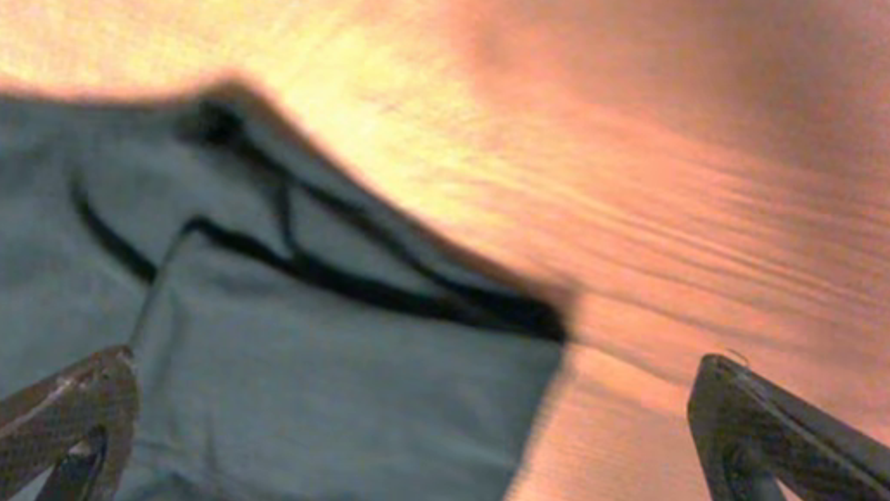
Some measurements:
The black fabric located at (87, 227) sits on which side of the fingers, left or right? Left, judging by the image.
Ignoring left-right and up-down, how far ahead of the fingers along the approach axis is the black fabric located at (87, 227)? 15.9 cm or so.
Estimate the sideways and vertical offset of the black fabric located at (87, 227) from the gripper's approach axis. Go 15.5 cm left and 5.3 cm down.
